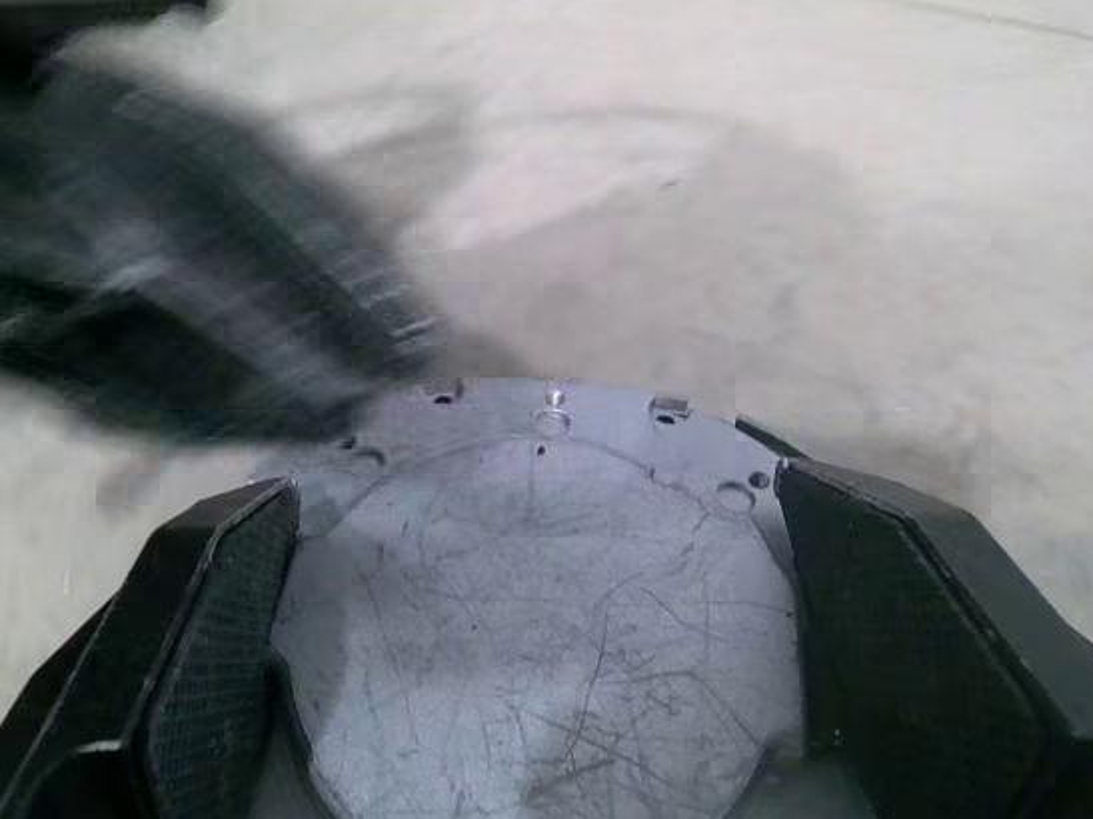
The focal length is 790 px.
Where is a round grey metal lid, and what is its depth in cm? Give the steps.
Pixel: (534, 626)
Edges: (276, 647), (796, 647)
Apparent size = 796 - 276 = 520 px
Physical size ≈ 5.9 cm
Distance from the camera = focal length * physical size / apparent size = 790 * 5.9 / 520 = 9.0 cm
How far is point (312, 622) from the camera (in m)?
0.092
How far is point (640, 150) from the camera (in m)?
0.222
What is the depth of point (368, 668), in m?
0.088
